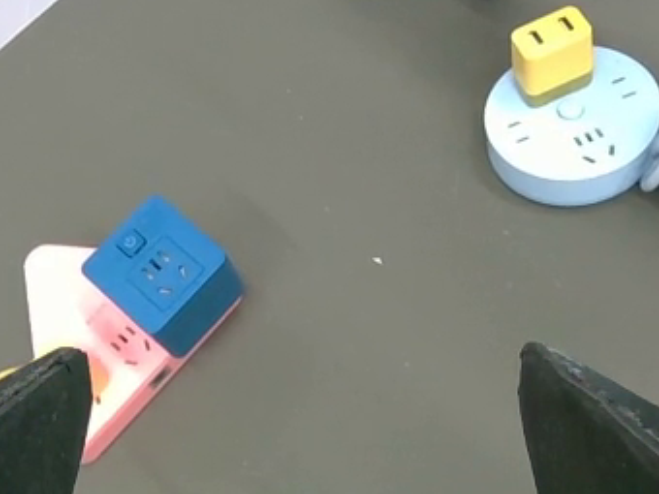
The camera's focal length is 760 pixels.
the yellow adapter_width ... 4.7 cm
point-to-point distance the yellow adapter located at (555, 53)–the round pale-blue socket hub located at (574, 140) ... 5.1 cm
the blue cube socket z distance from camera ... 39.9 cm
